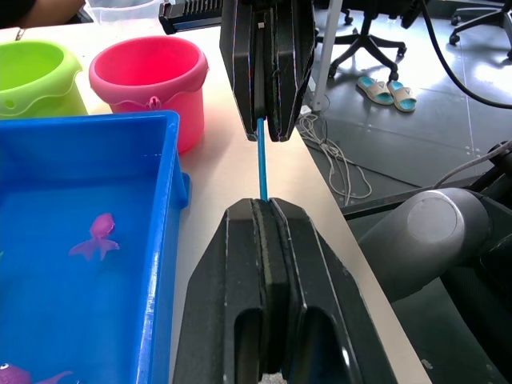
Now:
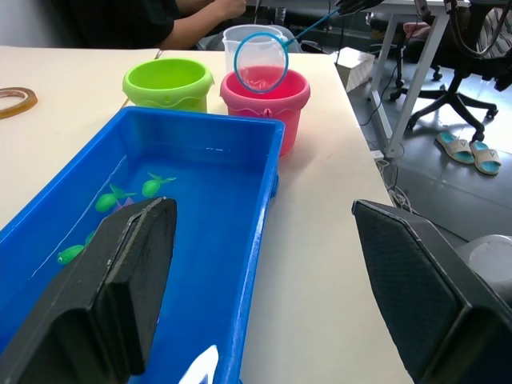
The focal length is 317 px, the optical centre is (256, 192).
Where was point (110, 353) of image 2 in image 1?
on the gripper
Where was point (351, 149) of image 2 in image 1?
hidden
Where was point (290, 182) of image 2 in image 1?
[205, 180]
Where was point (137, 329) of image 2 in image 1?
on the gripper
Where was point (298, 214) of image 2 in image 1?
hidden
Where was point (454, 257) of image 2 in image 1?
on the gripper
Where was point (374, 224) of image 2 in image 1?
on the gripper
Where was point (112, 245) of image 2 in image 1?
on the gripper
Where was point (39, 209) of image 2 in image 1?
out of view
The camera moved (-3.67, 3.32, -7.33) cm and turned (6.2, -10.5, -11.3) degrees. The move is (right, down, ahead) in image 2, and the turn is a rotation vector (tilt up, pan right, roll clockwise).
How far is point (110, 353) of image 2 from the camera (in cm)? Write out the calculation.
In image 1: it moves with the camera, so can't triangulate
Depth: about 5.9 cm
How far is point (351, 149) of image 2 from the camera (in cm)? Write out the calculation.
In image 1: hidden, so can't triangulate
Depth: about 47.3 cm
